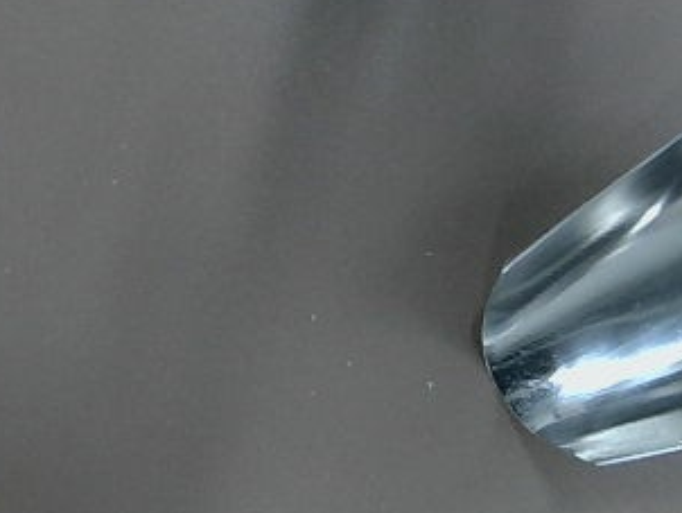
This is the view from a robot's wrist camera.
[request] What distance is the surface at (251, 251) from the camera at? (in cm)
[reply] 33.8 centimeters
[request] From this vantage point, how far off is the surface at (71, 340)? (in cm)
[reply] 32.9 centimeters
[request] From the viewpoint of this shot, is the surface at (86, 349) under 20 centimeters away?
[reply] No
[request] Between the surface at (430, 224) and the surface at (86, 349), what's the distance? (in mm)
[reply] 118 millimeters
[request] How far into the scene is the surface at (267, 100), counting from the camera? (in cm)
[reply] 34.5 centimeters
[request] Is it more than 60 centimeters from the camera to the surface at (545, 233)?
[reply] No
